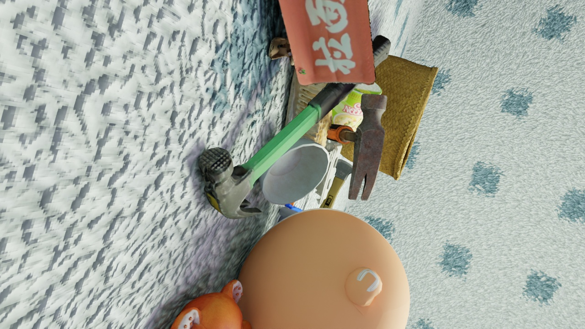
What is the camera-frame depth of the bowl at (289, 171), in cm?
58.2
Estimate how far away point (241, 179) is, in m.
0.478
